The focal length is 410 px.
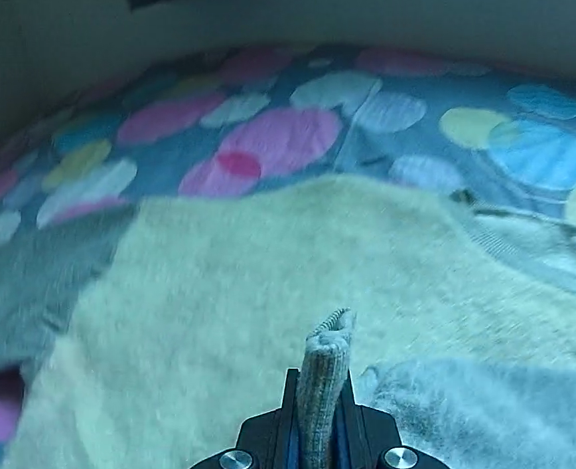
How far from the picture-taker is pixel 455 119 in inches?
15.50

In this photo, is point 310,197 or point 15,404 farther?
point 310,197

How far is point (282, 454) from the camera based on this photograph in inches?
3.04

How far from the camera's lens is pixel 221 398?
0.645 feet

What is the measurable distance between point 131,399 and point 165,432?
0.03 m

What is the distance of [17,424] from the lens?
202 mm

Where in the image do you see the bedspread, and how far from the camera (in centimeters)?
(288, 140), 41.5 centimeters

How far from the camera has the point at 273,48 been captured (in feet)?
2.12

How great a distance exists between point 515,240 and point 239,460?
245mm

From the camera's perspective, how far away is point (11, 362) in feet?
0.71

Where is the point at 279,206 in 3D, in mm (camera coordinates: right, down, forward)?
(-6, -22, 314)

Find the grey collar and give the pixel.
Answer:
(568,246)

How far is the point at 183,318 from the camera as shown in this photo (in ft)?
0.80

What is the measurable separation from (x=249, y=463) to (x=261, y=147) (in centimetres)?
36.9

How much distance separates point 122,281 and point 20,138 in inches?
26.47

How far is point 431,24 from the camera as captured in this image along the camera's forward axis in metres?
0.52

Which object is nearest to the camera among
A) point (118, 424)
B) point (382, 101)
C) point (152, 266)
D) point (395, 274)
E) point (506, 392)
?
point (506, 392)

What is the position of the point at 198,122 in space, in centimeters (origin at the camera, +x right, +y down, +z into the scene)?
(-11.4, -14.3, 49.8)

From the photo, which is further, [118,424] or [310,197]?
[310,197]
